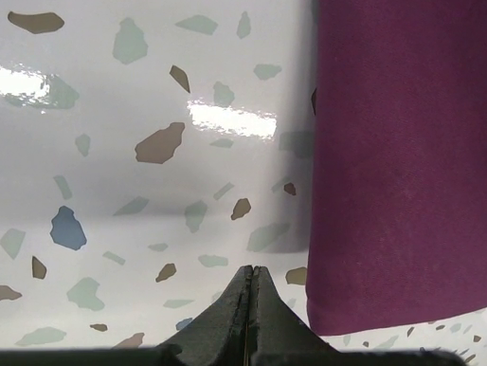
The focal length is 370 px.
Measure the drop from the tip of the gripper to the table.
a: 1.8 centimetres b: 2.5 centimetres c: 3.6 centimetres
c
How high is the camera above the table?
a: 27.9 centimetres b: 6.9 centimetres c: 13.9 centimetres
c
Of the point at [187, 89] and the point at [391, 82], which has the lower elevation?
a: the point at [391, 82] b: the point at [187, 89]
b
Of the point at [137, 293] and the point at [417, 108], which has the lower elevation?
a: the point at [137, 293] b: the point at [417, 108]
a
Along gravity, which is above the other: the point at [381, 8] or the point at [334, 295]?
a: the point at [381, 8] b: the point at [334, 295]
b
